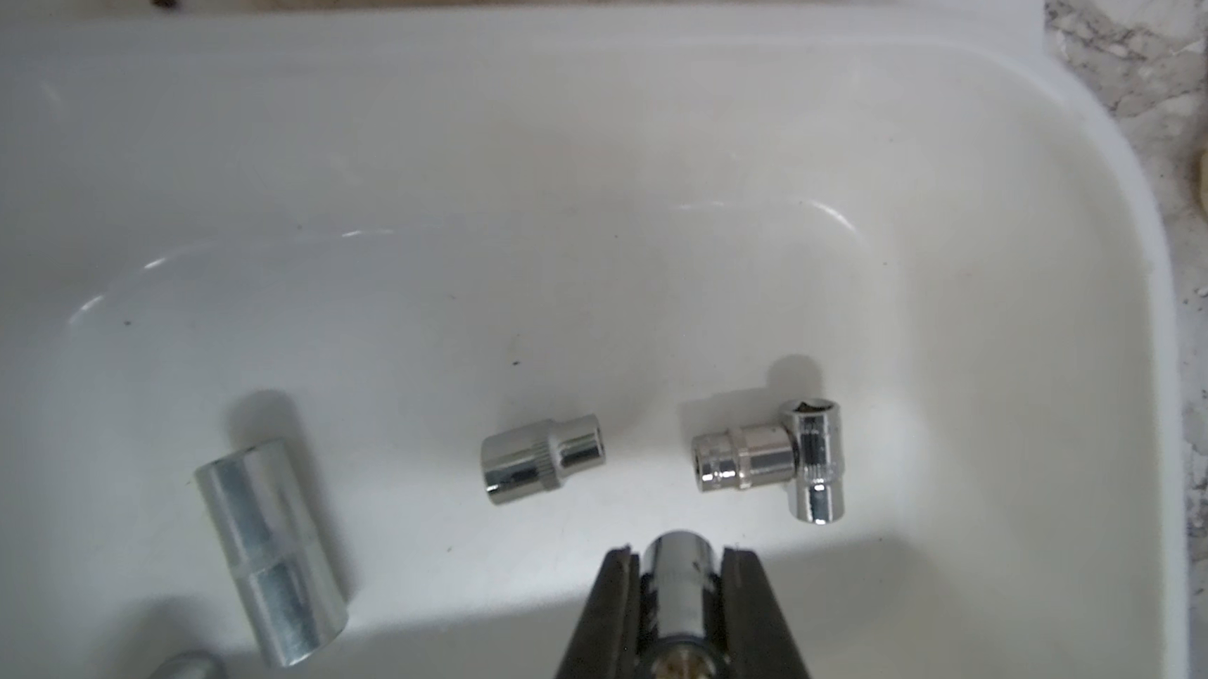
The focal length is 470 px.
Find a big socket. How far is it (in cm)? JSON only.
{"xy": [271, 551], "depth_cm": 11.1}
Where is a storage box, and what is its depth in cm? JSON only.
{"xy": [651, 314], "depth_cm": 13.2}
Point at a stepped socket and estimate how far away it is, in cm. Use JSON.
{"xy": [544, 461], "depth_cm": 11.9}
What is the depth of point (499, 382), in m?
0.128
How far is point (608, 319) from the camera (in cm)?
13.1
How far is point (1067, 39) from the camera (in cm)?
15.4
